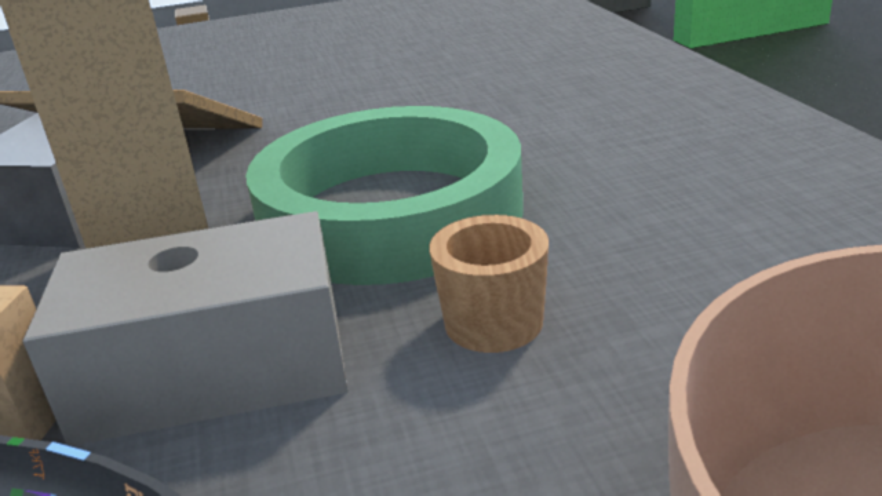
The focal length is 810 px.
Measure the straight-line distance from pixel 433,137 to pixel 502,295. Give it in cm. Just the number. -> 12.7
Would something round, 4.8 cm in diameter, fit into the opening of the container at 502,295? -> no
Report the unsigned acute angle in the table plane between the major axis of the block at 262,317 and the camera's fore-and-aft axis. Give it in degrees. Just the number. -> 82
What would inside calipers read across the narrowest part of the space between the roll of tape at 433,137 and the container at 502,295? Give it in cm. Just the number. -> 1.7
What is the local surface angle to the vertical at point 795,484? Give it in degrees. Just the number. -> 90
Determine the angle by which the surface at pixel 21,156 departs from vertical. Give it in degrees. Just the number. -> 90
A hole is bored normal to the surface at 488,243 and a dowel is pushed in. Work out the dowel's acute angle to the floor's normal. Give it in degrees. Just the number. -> 86
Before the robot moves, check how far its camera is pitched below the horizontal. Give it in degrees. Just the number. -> 30
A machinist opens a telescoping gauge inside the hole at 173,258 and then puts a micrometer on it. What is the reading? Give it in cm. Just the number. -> 1.3
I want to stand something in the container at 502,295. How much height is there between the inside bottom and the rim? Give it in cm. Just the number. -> 2.4
